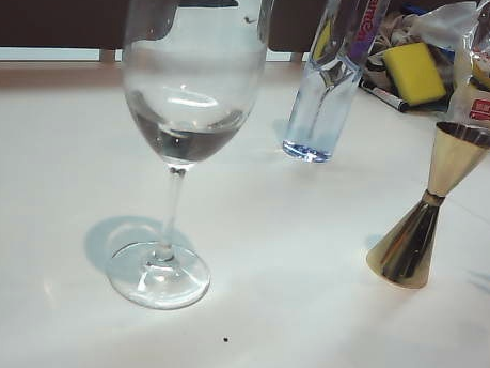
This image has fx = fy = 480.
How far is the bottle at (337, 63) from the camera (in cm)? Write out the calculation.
Physical span ≈ 5.7 cm
Opposite edges: (309, 54), (361, 71)
Apparent span = √((361 − 309)² + (71 − 54)²) = 55 px
Depth = focal length × physical span ÷ apparent span = 480 × 5.7 ÷ 55 = 49.7 cm
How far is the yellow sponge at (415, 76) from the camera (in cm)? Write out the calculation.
Physical span ≈ 10.1 cm
Opposite edges: (402, 46), (427, 102)
Apparent span = √((427 − 402)² + (102 − 46)²) = 61 px
Depth = focal length × physical span ÷ apparent span = 480 × 10.1 ÷ 61 = 79.5 cm
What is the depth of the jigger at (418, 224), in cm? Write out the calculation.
Physical span ≈ 12.9 cm
Opposite edges: (391, 281), (468, 126)
Apparent span = √((468 − 391)² + (281 − 126)²) = 173 px
Depth = focal length × physical span ÷ apparent span = 480 × 12.9 ÷ 173 = 35.8 cm
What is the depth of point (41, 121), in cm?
51.7
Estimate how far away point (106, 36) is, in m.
0.689
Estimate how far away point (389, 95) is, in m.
0.820
